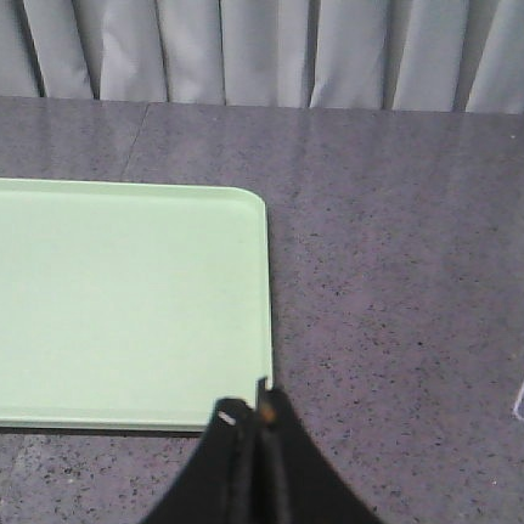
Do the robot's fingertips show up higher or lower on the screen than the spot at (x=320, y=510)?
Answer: Higher.
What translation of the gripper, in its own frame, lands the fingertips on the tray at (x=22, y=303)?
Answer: 6.1 inches to the left, 3.5 inches down, 10.9 inches forward.
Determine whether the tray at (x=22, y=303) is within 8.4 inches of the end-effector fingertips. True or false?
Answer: False.
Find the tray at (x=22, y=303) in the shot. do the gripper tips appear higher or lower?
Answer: Lower.
